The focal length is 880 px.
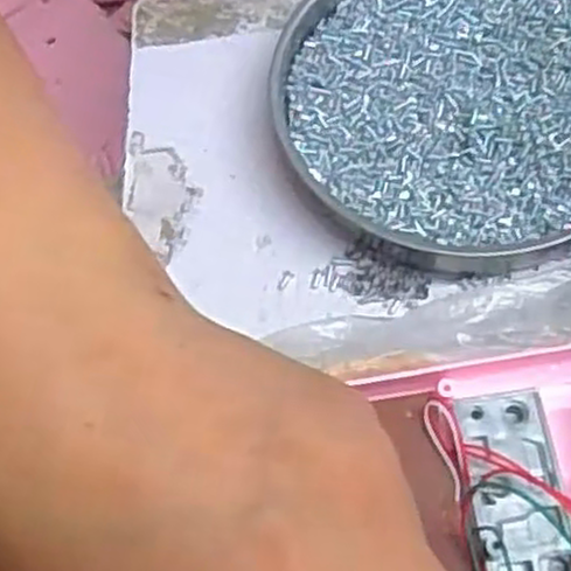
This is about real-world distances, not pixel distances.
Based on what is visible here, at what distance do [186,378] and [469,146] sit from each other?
0.535 ft

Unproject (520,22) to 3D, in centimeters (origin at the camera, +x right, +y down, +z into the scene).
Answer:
(8.8, -9.9, 31.4)

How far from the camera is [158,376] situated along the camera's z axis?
18.1 centimetres

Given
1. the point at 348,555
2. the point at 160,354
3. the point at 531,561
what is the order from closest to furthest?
the point at 348,555
the point at 160,354
the point at 531,561

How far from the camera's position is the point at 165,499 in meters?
0.162

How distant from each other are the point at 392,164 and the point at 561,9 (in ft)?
0.300

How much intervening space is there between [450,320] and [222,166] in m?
0.112

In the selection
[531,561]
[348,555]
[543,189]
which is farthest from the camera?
[543,189]

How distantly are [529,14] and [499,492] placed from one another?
183 millimetres

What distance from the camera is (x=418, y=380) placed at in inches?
9.28

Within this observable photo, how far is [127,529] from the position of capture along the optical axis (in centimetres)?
16.2

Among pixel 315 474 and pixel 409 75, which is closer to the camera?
pixel 315 474

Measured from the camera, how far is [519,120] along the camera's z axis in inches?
11.94

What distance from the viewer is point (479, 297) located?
0.818 feet

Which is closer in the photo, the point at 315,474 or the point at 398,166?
the point at 315,474

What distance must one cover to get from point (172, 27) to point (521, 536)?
0.773 ft

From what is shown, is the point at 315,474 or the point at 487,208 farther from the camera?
the point at 487,208

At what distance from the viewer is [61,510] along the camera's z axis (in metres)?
0.167

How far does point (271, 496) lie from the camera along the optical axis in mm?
163

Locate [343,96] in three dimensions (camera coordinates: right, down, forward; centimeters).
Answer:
(2.0, -6.7, 30.7)

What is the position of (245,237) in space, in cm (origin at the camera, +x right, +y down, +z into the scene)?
(-1.3, -1.7, 30.7)

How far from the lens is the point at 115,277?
7.66 inches

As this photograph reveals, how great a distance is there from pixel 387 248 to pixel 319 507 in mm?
142
